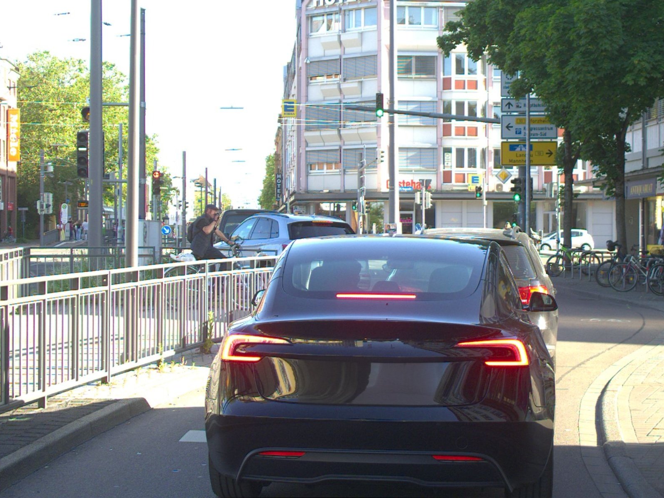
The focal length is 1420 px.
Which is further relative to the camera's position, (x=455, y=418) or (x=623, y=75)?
(x=623, y=75)

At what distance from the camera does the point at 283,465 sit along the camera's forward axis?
691 centimetres

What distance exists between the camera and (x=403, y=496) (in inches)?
300

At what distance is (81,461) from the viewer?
353 inches

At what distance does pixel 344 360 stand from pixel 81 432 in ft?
10.0

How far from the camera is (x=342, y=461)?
686cm

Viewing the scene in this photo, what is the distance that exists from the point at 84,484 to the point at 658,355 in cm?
966

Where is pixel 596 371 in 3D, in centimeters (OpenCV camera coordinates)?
(272, 125, 1460)

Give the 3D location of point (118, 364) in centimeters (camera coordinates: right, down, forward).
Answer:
(-175, 94, 1164)

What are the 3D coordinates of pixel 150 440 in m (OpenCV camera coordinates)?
(-1.26, 1.32, 9.87)

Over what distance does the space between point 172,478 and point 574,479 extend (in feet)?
7.98

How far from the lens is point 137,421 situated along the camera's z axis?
10.6 metres

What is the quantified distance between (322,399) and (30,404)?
3.66m

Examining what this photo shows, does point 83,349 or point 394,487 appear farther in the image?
point 83,349

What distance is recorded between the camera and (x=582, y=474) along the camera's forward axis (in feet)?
28.9

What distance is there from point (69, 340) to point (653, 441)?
432 centimetres

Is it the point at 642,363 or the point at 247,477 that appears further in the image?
the point at 642,363

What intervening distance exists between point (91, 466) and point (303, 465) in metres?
2.28

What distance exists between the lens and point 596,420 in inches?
436

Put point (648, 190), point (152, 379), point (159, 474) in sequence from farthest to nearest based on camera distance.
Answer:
point (648, 190) > point (152, 379) > point (159, 474)

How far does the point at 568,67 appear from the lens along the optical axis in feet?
94.9

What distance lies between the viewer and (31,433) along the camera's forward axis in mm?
9316

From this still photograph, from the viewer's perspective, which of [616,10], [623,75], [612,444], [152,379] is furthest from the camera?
[623,75]
